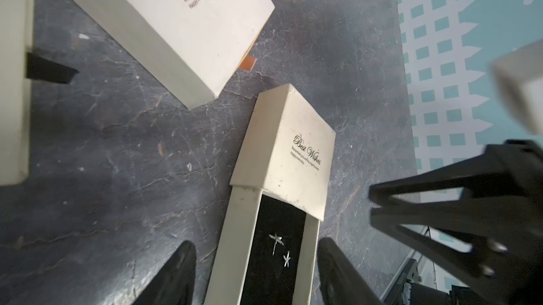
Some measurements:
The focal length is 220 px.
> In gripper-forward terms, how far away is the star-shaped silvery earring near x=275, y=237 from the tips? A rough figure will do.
The star-shaped silvery earring near x=275, y=237: 6 centimeters.
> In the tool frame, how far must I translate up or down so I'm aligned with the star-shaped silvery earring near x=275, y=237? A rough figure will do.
It's 6 centimeters down in the gripper's frame.
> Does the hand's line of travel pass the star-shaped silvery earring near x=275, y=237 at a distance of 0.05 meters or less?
No
